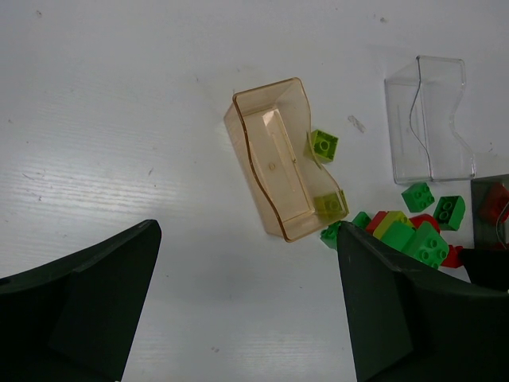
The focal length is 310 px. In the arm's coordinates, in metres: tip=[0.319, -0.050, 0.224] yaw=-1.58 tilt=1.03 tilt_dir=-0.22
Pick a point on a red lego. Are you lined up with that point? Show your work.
Red lego: at (380, 214)
Going straight down, the gripper lands at: (188, 228)
Error right in the picture ≈ 0.223 m
Error up in the picture ≈ 0.019 m
Picture right, in the arm's axes = (cos(yaw), sin(yaw)) = (cos(-1.58), sin(-1.58)) = (-0.009, -1.000)
Picture up, in the arm's axes = (-sin(yaw), cos(yaw)) = (1.000, -0.009)
Move = error right × picture right + error up × picture up = 0.223 × (-0.009, -1.000) + 0.019 × (1.000, -0.009) = (0.017, -0.223) m
Goal = tip + move = (0.319, -0.050) + (0.017, -0.223) = (0.336, -0.273) m
Length of the move = √(0.017² + (-0.223)²) = 0.224 m
Lined up (within 0.02 m)? 0.224 ≥ 0.02, so no
